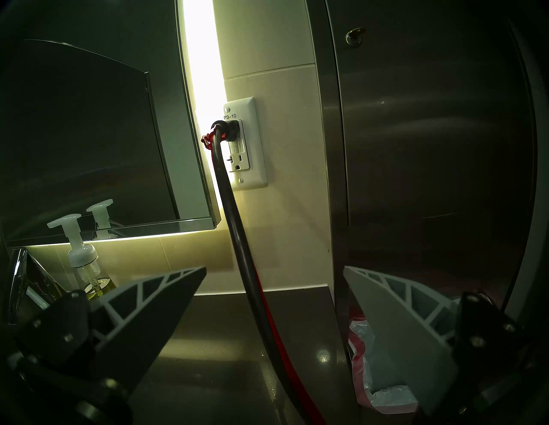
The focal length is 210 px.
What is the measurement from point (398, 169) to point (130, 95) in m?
0.367

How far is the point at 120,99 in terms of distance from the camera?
0.225 m

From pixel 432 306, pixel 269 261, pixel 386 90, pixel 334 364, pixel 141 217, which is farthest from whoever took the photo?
pixel 269 261

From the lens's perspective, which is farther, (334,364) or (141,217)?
(141,217)

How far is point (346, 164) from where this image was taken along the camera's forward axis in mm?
282

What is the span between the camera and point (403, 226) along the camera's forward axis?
30.8cm

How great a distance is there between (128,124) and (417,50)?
0.391 m

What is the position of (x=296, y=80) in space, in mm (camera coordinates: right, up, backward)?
(29, 173, -257)

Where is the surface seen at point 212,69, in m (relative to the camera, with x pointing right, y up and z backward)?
(-0.083, 0.194, -0.259)

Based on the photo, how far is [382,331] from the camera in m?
0.076

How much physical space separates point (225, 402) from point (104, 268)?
36.0cm

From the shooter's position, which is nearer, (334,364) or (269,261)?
(334,364)

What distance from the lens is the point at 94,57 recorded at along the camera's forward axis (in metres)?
0.207

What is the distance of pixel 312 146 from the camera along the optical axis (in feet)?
0.924

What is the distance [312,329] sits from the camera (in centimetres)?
26.9

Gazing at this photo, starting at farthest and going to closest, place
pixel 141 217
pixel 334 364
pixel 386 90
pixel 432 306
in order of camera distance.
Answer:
1. pixel 141 217
2. pixel 386 90
3. pixel 334 364
4. pixel 432 306

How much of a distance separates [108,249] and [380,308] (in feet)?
1.508

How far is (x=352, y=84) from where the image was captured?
0.250 meters

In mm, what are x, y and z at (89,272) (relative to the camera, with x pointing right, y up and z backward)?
(-266, -86, -259)

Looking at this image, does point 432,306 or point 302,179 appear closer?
point 432,306

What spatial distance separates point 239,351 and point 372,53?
422 millimetres

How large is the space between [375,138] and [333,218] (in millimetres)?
125

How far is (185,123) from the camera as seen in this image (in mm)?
228
